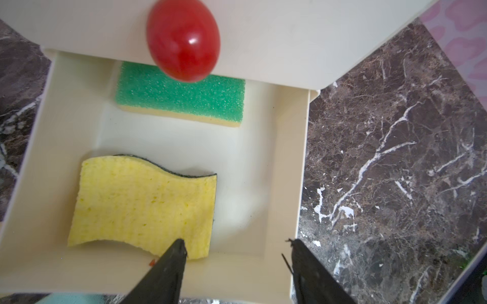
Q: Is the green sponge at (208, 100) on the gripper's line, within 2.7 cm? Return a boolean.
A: false
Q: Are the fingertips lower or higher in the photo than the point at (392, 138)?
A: lower
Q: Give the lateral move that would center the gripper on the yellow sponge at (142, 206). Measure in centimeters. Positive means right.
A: -7.9
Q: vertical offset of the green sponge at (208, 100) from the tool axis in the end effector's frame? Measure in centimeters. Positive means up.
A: 5.5
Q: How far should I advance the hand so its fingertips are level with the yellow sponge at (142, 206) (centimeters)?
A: 4.6
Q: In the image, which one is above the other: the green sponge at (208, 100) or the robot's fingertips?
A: the green sponge at (208, 100)
